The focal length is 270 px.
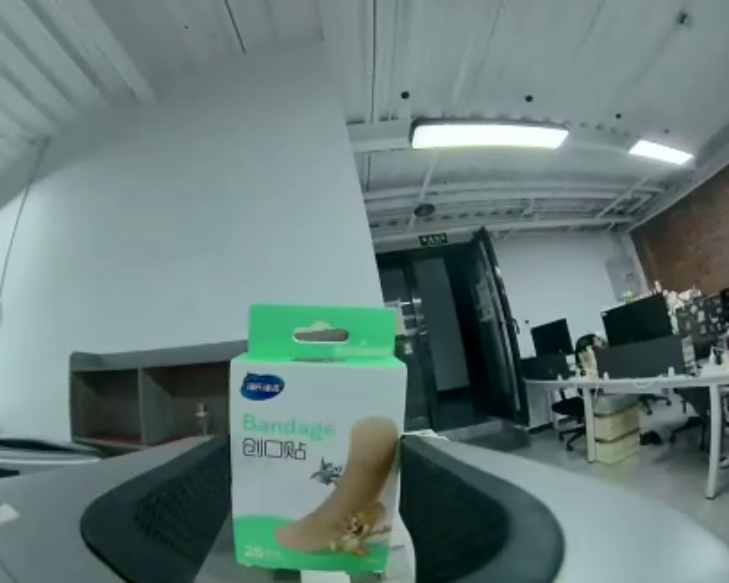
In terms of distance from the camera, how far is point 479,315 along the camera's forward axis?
336.2 centimetres

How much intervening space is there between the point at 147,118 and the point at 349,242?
123.2 cm

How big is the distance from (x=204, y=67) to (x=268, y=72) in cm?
44.6

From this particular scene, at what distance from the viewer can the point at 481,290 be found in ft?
10.747

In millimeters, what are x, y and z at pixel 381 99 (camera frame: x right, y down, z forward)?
(157, -1299, 1648)

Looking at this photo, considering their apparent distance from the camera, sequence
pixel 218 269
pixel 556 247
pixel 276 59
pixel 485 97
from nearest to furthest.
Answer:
pixel 218 269 → pixel 276 59 → pixel 485 97 → pixel 556 247

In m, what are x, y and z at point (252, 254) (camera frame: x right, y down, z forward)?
(-0.326, -0.112, 0.742)

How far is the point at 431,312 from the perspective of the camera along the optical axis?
357.2cm

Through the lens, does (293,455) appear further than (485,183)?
No

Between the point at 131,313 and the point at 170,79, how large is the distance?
4.430 ft

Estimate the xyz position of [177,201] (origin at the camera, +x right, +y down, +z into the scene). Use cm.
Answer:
(-64.8, -33.6, 78.8)

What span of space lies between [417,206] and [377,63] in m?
1.248

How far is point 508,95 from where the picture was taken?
1.710 metres

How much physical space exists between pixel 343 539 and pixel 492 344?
11.350 ft

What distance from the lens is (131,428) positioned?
0.560 m

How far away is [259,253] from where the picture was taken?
29.32 inches

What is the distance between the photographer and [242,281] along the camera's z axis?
717 millimetres

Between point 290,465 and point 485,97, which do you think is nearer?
point 290,465

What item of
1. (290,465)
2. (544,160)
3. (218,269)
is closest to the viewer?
(290,465)

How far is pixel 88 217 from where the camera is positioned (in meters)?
0.762

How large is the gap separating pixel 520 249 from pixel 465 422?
7.846ft

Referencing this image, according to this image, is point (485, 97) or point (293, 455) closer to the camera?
point (293, 455)

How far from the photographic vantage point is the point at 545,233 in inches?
143.36
